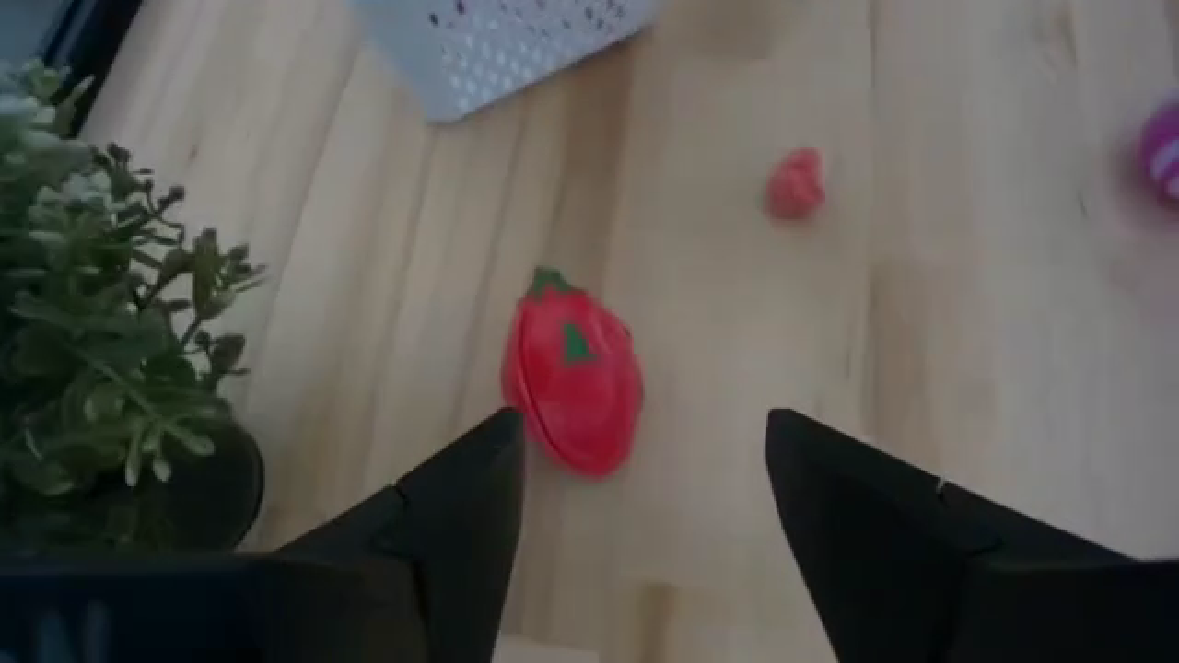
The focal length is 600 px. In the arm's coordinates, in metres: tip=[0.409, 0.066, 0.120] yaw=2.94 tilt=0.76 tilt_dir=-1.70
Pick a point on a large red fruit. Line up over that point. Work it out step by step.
Large red fruit: pixel (571, 376)
Spot straight below the gripper: (646, 519)
Offset right in the picture: about -0.023 m
Offset up in the picture: about 0.040 m
Picture right, in the arm's axes = (cos(yaw), sin(yaw)) = (cos(2.94), sin(2.94)) = (-0.980, 0.200)
Picture up, in the arm's axes = (-sin(yaw), cos(yaw)) = (-0.200, -0.980)
Move = offset right * picture right + offset up * picture up = -0.023 * (-0.980, 0.200) + 0.040 * (-0.200, -0.980) = (0.015, -0.044) m
Target = tip + move = (0.409, 0.066) + (0.015, -0.044) = (0.424, 0.022) m
Length of the move = sqrt(0.015^2 + (-0.044)^2) = 0.046 m
Lined up before the move (within 0.02 m)? 0.046 >= 0.02, so no
